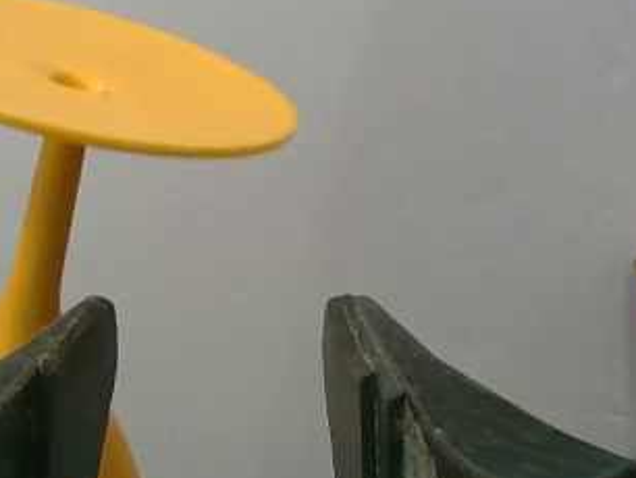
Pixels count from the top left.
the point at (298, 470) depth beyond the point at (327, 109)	9.5 cm
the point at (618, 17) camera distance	50.4 cm
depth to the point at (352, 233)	57.4 cm
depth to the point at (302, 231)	57.8 cm
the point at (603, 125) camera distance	52.6 cm
